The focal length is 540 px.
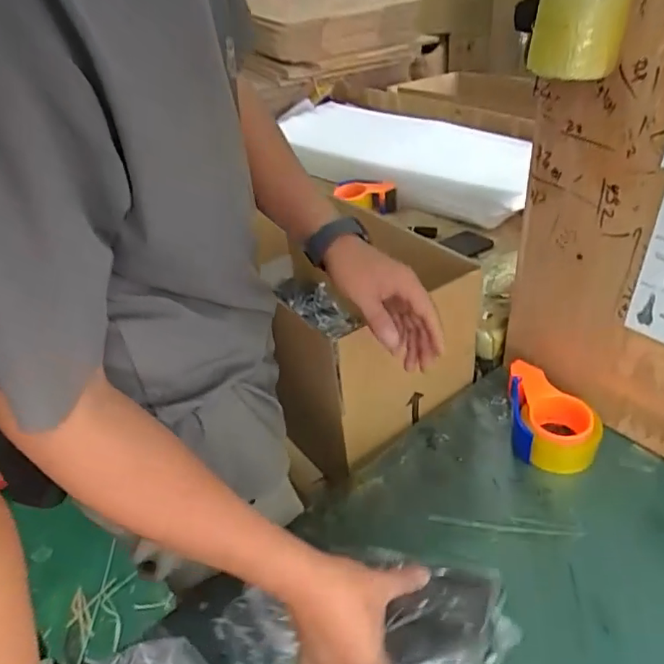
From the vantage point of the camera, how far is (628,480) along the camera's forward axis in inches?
27.11

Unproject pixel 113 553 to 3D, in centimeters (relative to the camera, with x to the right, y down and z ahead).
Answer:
(-56.7, 57.7, 139.6)

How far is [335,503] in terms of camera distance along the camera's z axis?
72.6cm

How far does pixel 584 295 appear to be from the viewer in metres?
0.710

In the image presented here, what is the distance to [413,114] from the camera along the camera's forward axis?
4.232 feet

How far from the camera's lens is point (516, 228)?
1071 mm

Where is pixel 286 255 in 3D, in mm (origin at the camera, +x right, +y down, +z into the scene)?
(-98, -165, 1163)

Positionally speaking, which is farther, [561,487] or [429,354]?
[561,487]

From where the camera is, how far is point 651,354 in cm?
66.5

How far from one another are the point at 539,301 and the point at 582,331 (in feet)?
0.243

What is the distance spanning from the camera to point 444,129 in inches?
49.58

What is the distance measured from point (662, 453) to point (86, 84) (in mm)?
780

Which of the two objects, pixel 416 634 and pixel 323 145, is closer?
pixel 416 634

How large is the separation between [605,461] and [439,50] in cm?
209.0

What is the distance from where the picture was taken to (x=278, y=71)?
1.407m

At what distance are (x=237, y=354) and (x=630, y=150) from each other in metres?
0.471

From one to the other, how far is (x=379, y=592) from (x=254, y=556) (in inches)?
5.32

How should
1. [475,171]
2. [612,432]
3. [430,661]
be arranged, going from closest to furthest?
[430,661] < [612,432] < [475,171]

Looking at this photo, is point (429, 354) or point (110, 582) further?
point (110, 582)

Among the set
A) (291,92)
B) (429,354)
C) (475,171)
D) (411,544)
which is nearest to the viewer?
(429,354)

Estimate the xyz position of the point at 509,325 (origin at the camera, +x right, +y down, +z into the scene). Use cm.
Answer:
(27.9, -1.0, 84.5)

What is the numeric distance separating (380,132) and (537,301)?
771 mm

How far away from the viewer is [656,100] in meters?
0.547
